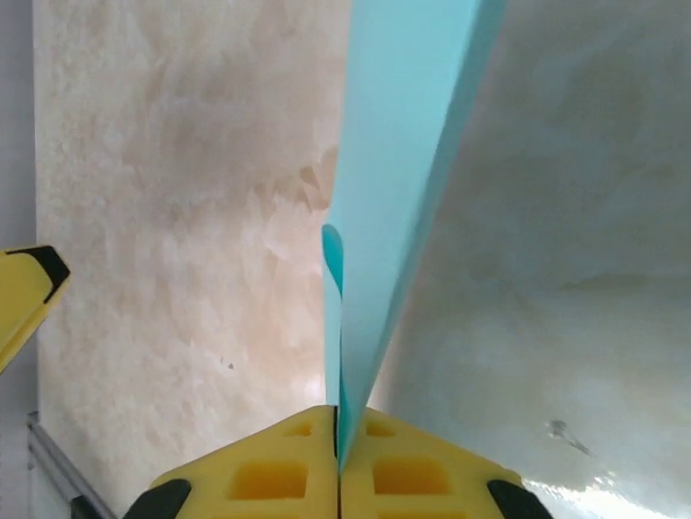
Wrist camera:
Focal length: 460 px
Pixel (258, 21) sits 9.2 inches from the camera.
By my estimate, pixel (650, 265) is 4.8 inches from the camera.
In camera coordinates, pixel (265, 168) has a depth of 9.2 inches.
Measured from the camera, pixel (148, 308) is 13.2 inches away.
Of the two, pixel (198, 463) and pixel (157, 246), the farther is pixel (157, 246).
The photo places pixel (20, 222) at a depth of 22.6 inches.
Straight-line distance, pixel (157, 246) to pixel (20, 222): 15.0 inches.
